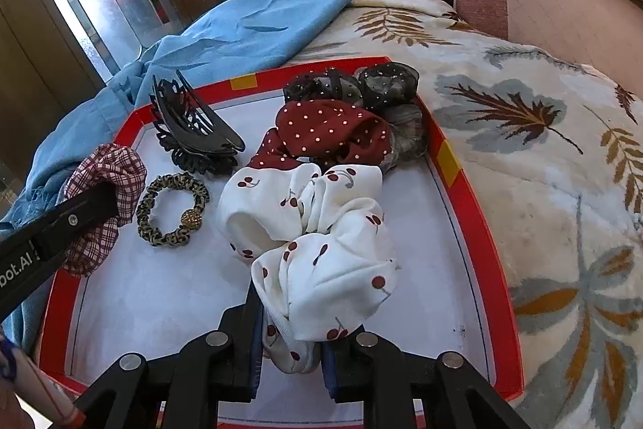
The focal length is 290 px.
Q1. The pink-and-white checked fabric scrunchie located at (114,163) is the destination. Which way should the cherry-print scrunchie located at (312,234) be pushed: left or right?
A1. left

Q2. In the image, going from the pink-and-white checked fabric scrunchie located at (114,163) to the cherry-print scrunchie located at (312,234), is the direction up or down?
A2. down

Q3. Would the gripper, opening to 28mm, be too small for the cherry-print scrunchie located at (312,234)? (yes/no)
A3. yes

